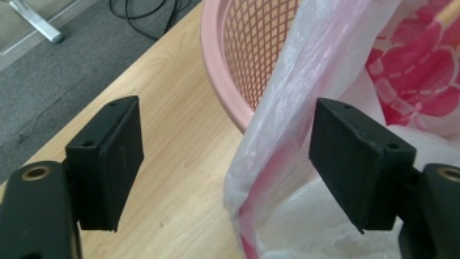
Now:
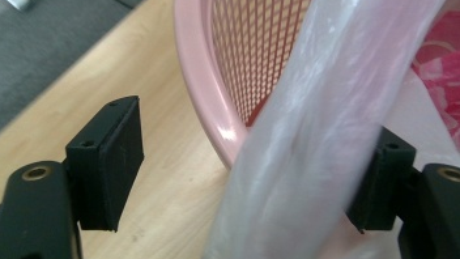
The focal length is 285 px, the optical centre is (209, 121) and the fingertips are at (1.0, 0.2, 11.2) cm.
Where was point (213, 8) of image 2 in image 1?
[225, 32]
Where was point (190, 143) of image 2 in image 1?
[207, 146]
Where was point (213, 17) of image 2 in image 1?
[225, 38]
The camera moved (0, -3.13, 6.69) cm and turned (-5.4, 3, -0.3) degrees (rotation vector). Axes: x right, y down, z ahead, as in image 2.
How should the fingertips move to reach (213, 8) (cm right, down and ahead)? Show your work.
Same point in image 1: (225, 32)
Lens distortion: small
Corrected for the turn = (225, 32) rotated by (5.4, -3, 0.3) degrees = (211, 2)
Disparity in y = 2 − 8 = -6 px, too small to triangulate
Depth by eye ≈ 13.6 cm
Right of the camera = (x − centre x) × depth / focal length = (213 − 209) × 13.6 / 285 = 0.2 cm
Down from the camera = (y − centre y) × depth / focal length = (8 − 121) × 13.6 / 285 = -5.4 cm
From the fingertips = (right, down, depth) − fingertips = (0.2, -5.4, 13.6) − (1.0, 0.2, 11.2) = (-0.8, -5.6, 2.4) cm
Is that point where the fingertips would close? no
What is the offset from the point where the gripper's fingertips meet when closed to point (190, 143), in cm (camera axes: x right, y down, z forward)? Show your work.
Same point in image 1: (207, 146)
Lens distortion: small
Corrected for the turn = (207, 146) rotated by (5.4, -3, 0.3) degrees = (192, 119)
Disparity in y = 119 − 143 = -24 px
Pixels from centre = 119 − 121 = -2 px
Depth = (focal length × move down − pixels from centre × move ahead) / disparity = (285 × (-3.13) − (-2) × 6.69) / (-24) = (-892.05 − (-13.38)) / (-24) = -878.67 / (-24) = 36.6 cm
Right of the camera = (x − centre x) × depth / focal length = (190 − 209) × 36.6 / 285 = -2.4 cm
Down from the camera = (y − centre y) × depth / focal length = (143 − 121) × 36.6 / 285 = 2.8 cm
From the fingertips = (right, down, depth) − fingertips = (-2.4, 2.8, 36.6) − (1.0, 0.2, 11.2) = (-3.4, 2.6, 25.4) cm
Is that point where the fingertips would close? no
